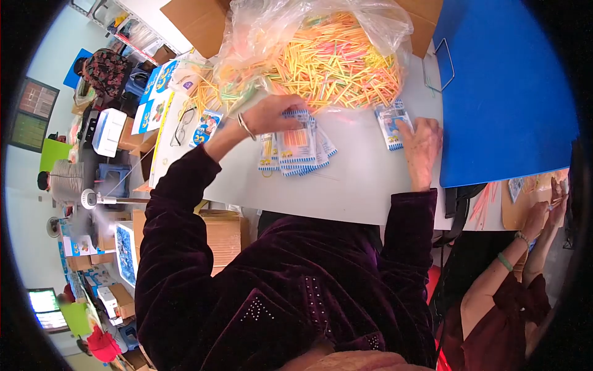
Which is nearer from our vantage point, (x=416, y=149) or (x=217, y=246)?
(x=416, y=149)

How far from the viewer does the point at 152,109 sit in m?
0.82

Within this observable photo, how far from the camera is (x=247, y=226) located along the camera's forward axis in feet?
3.43

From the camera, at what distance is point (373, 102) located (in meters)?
0.35

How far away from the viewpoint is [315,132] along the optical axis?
0.36 meters

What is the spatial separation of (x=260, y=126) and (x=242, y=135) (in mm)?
31

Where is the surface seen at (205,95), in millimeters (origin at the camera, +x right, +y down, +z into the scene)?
(-257, -252, 450)

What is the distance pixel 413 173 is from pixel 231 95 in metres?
0.42

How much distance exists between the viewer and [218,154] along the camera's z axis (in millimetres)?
284

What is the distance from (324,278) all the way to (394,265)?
14.6 centimetres

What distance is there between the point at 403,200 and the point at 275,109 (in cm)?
27.6

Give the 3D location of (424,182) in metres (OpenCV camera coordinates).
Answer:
(0.217, -0.003, 0.267)

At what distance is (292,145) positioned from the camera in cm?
34.3

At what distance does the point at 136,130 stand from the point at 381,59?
4.260 ft

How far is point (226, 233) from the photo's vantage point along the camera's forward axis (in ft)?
1.92

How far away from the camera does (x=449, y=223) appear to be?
297 mm

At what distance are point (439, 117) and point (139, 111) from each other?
4.802ft

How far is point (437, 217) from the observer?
0.989 feet

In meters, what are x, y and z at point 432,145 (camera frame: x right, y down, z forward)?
(0.240, -0.069, 0.264)
